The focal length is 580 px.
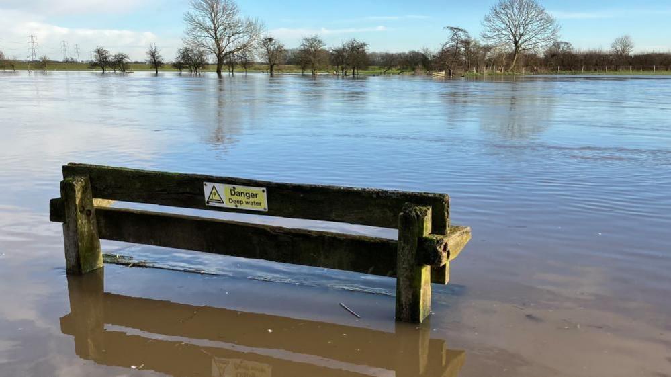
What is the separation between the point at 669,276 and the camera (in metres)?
5.03

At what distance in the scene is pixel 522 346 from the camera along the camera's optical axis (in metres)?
3.78

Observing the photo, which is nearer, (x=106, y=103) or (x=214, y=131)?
(x=214, y=131)

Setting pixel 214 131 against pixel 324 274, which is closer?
pixel 324 274

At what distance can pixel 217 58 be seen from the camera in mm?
75125

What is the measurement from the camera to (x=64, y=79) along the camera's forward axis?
53.7 metres

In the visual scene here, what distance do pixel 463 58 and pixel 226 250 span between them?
243 feet

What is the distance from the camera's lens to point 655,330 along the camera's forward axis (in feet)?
13.1

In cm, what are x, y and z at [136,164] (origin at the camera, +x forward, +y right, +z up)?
(1025, -353, 42)

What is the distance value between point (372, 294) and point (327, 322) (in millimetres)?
701

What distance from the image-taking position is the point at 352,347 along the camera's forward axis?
3777 millimetres

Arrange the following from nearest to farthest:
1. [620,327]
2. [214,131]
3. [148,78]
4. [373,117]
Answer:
[620,327], [214,131], [373,117], [148,78]

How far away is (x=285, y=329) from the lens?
4.02 metres

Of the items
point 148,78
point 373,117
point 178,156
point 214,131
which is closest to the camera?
point 178,156

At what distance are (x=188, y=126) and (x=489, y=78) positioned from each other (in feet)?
167

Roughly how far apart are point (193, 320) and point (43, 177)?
622 cm

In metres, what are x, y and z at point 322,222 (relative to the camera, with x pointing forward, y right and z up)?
(6.65, -0.15, -0.39)

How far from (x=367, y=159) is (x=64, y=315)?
7.56m

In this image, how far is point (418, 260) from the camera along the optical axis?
3902mm

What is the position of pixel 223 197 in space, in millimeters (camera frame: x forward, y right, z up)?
(4461, -866, -67)

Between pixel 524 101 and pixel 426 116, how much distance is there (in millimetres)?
8732

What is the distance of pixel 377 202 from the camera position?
4.11 meters

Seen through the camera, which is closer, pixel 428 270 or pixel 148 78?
pixel 428 270
